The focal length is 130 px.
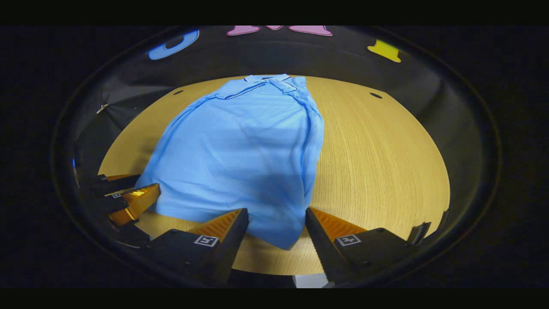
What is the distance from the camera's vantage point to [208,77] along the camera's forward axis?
1.532 ft

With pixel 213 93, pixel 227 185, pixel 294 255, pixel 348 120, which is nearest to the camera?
pixel 294 255

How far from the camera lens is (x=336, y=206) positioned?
0.508 feet

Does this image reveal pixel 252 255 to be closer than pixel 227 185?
Yes

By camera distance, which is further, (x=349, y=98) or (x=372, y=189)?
(x=349, y=98)

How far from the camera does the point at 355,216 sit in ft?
0.467

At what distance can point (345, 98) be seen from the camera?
0.308 metres

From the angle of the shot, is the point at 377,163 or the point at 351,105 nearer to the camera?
the point at 377,163

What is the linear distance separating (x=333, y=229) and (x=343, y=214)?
7.4 centimetres

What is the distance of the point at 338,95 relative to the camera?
314mm

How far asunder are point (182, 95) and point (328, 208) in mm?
792

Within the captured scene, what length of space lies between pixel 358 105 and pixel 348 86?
0.759 feet

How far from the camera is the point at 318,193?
167mm

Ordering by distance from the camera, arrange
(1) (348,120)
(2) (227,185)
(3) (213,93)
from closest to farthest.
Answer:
(2) (227,185), (1) (348,120), (3) (213,93)

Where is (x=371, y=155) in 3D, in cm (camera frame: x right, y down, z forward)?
(18.3, -2.0, 19.2)

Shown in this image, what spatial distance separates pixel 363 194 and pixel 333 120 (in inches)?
7.04

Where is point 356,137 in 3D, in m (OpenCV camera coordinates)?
(0.163, -0.062, 0.215)

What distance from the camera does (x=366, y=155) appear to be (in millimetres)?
193

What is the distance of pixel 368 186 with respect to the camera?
164mm

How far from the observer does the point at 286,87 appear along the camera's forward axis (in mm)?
323

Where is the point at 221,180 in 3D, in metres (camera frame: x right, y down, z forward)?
(-0.078, 0.026, 0.177)

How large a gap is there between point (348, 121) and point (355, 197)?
192mm

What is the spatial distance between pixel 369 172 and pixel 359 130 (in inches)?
4.52
